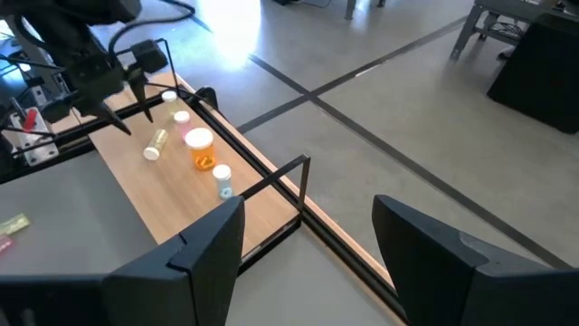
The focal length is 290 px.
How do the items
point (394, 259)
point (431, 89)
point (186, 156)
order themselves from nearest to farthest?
point (394, 259) < point (186, 156) < point (431, 89)

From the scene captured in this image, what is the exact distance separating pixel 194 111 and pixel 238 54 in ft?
6.702

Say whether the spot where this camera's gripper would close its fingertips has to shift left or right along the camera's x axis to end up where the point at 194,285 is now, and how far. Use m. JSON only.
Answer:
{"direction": "left", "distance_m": 0.029}

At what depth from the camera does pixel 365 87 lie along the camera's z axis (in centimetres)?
227.2

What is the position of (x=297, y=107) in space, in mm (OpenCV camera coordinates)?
(61, -396, 2076)

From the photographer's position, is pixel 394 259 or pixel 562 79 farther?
pixel 562 79

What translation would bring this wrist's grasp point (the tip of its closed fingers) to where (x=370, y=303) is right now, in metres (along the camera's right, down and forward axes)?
(0.108, 0.183, 0.314)

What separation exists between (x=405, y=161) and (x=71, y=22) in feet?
5.604

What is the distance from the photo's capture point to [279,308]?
1.368ft

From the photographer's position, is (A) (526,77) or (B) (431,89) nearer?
(A) (526,77)

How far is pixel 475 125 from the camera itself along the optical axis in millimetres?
2002

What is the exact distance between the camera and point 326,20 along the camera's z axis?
3.076 meters

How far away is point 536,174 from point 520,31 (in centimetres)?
133.3

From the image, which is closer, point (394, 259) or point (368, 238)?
point (394, 259)

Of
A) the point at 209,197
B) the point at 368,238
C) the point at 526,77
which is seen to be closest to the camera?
the point at 209,197

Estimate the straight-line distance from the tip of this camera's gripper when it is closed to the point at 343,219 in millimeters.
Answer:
1411

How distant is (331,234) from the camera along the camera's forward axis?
47.8 cm

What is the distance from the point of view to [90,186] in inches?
21.52

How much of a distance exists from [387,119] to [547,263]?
1.137 meters

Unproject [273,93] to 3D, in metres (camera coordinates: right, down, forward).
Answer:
(-0.109, -0.515, 2.175)

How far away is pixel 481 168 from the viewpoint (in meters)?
1.740

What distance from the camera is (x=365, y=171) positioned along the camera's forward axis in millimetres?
1693

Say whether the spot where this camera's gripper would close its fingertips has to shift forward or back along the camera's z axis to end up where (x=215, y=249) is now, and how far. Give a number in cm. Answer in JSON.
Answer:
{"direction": "back", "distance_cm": 4.0}

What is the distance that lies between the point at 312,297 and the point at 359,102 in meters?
1.891

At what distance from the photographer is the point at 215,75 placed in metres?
2.312

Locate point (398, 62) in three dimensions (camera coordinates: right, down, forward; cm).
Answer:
(95.0, -87.1, 253.9)

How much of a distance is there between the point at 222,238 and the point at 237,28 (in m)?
3.155
